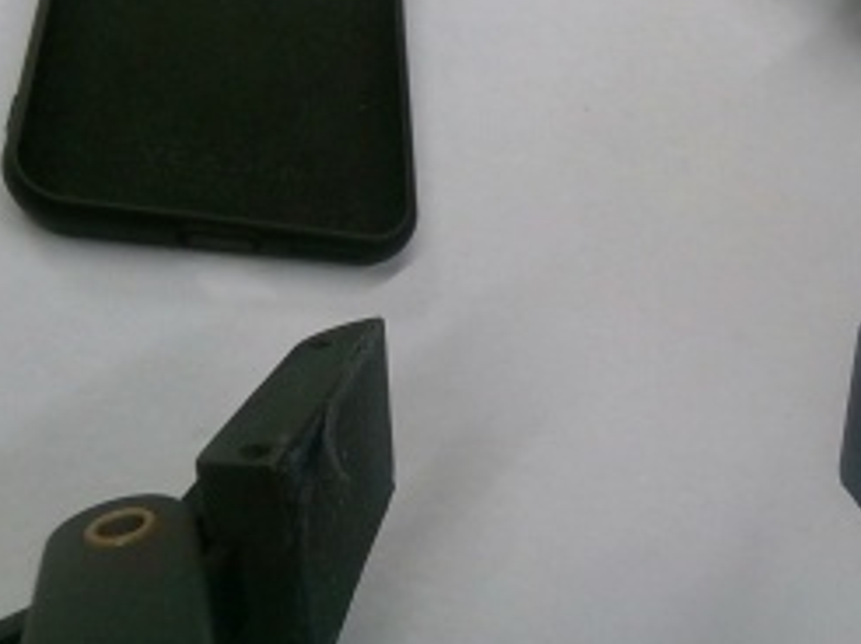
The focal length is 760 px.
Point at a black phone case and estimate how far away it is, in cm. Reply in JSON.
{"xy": [211, 124], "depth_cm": 16.6}
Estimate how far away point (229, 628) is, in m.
0.071
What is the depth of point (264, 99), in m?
0.174
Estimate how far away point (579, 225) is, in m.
0.201
